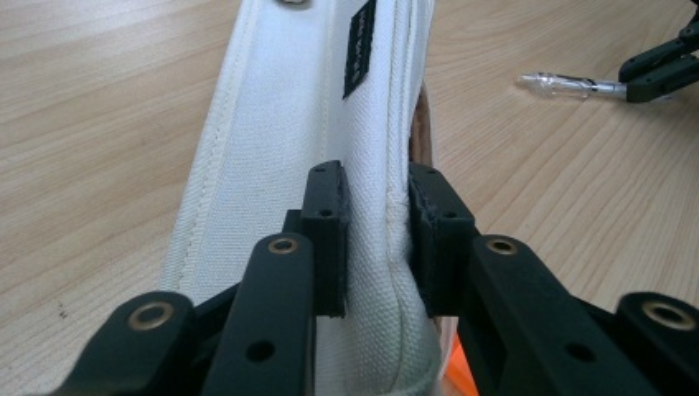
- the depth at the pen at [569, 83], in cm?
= 27
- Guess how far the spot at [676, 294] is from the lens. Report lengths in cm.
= 21
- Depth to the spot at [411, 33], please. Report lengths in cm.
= 12
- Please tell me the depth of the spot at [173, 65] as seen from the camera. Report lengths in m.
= 0.19
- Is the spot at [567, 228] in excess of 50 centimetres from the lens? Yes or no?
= no
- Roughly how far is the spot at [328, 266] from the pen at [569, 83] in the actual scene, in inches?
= 11
